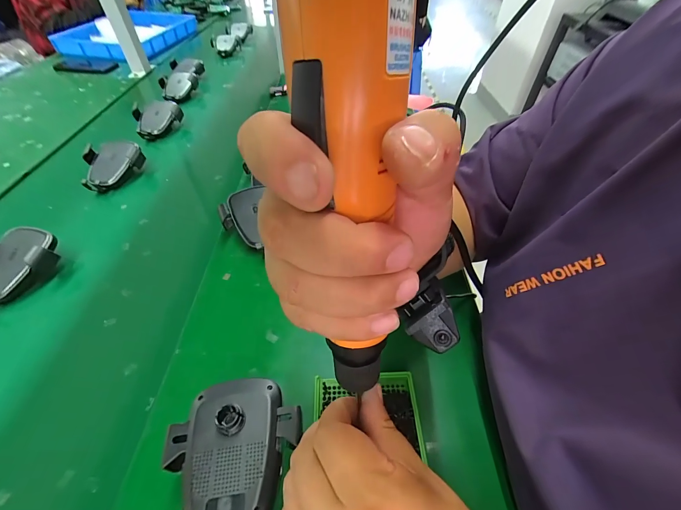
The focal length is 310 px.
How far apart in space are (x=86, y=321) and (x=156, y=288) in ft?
0.28

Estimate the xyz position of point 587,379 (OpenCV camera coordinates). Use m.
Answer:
(0.153, 0.077, 0.190)

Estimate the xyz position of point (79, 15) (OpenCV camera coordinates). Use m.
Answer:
(-0.887, -0.817, 1.044)

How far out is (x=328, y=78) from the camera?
0.09m

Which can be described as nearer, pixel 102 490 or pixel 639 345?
pixel 639 345

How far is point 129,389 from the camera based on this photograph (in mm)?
314

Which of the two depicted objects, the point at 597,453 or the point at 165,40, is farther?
the point at 165,40

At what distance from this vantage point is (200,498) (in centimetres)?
19.7

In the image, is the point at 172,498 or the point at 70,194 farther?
the point at 70,194

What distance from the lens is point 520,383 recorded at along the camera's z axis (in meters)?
0.23

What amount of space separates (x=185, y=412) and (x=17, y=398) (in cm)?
18.3

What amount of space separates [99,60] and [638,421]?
1.31 m

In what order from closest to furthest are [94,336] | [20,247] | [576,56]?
[94,336], [20,247], [576,56]

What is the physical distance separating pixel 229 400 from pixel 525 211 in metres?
0.28

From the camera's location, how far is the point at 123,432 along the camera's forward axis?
0.29 m

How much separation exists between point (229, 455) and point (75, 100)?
918 millimetres

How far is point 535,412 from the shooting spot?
0.22 metres

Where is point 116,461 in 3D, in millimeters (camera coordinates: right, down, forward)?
(-198, 183, 271)

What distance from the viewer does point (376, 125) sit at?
9.7 cm

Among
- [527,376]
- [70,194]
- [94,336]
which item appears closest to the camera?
[527,376]

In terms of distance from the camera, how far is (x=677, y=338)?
15.7 cm

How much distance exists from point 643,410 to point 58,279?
597 millimetres

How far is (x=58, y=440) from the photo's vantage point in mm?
285
